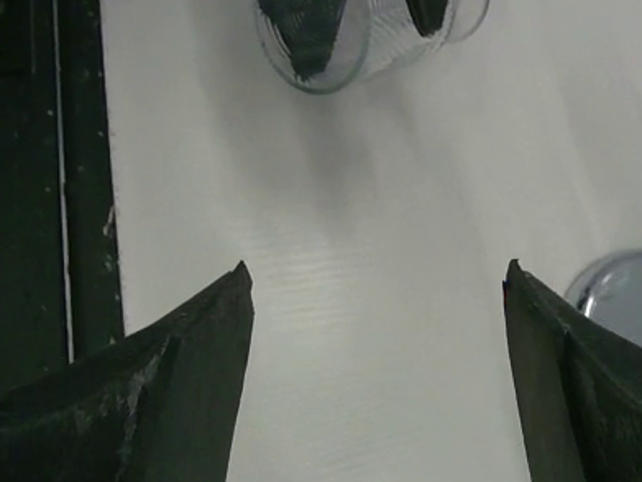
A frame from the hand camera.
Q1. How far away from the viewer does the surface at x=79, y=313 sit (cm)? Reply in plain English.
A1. Maybe 35.6 cm.

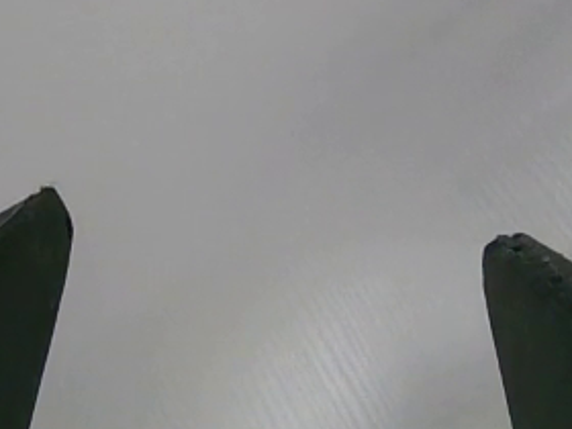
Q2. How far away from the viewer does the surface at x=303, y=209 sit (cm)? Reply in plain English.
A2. Maybe 40.0 cm.

